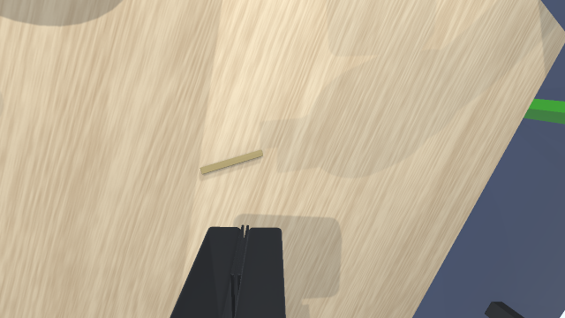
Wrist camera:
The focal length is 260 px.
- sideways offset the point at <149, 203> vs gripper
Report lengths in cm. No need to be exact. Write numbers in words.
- left by six centimetres
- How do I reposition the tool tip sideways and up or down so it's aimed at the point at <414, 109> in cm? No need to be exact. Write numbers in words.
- right by thirteen centimetres, then up by four centimetres
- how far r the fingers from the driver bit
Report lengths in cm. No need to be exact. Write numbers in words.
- seven centimetres
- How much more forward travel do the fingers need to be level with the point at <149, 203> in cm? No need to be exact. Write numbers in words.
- six centimetres
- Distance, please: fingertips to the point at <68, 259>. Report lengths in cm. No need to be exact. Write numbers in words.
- twelve centimetres
